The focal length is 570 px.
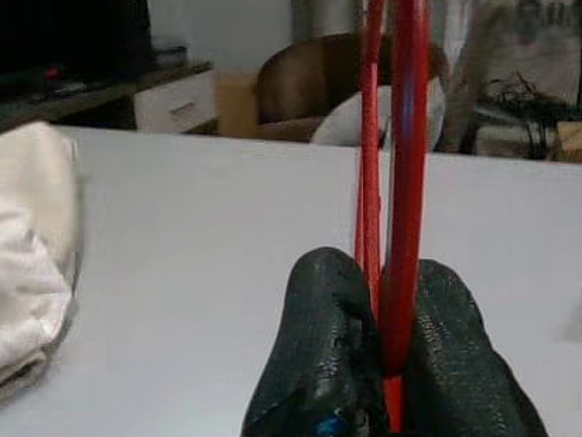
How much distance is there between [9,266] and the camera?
0.42 metres

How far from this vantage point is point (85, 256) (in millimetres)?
528

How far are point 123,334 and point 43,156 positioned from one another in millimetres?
265

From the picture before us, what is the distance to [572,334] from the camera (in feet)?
1.27

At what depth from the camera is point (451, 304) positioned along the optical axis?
74 millimetres

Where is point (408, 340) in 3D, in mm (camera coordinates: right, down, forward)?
(15, 15, 71)

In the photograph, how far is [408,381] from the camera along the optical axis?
2.62 inches

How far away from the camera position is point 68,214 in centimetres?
52.0

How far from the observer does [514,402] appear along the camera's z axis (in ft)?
0.20

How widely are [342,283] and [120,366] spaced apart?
1.100 feet

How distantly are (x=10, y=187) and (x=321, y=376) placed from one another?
0.56m

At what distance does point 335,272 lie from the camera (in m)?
0.08

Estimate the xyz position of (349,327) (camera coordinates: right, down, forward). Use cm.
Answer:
(0.7, 1.3, 6.7)

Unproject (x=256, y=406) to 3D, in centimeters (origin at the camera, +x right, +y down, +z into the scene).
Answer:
(-0.4, 2.1, 6.3)

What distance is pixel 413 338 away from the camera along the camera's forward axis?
7.1cm
